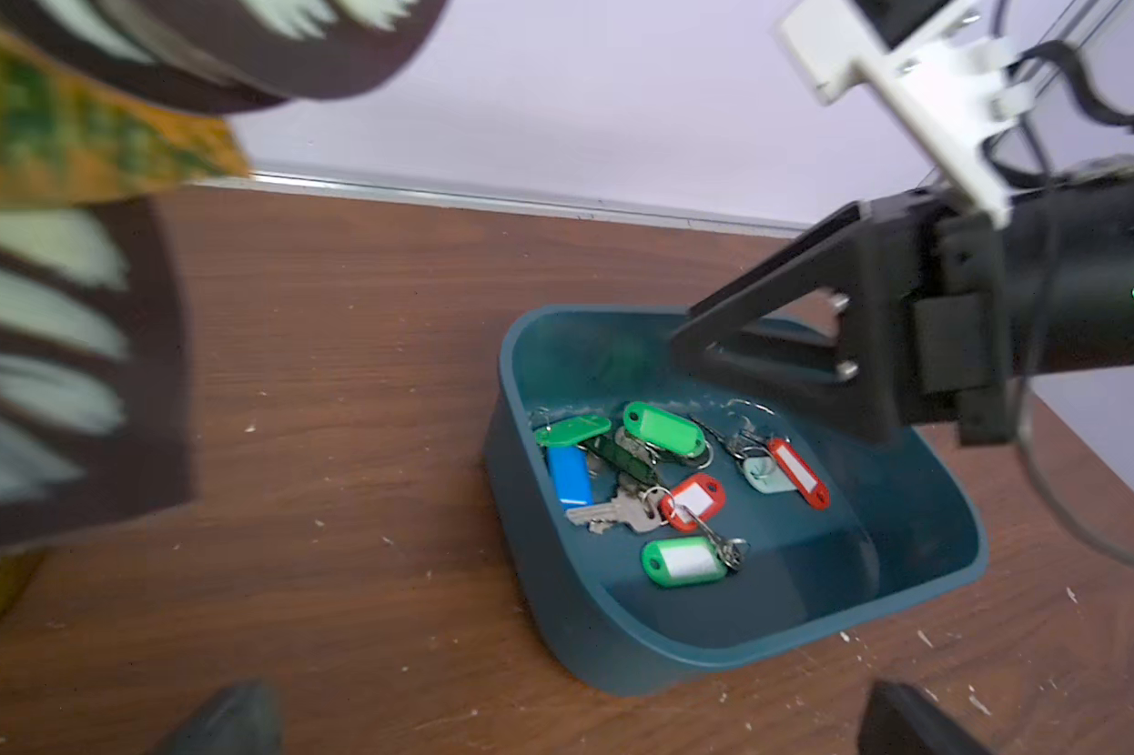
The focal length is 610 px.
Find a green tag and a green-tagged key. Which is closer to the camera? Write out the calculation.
Green tag: pixel (678, 561), depth ≈ 30.4 cm
Green-tagged key: pixel (660, 428), depth ≈ 35.3 cm
Compare the depths: 30.4 < 35.3
Closer to the camera: green tag
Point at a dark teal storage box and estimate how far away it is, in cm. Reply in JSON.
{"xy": [866, 558], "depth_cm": 35.7}
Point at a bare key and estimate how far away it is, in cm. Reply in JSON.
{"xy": [623, 512], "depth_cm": 31.3}
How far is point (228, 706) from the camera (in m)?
0.083
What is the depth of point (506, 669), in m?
0.243
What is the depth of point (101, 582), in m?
0.210
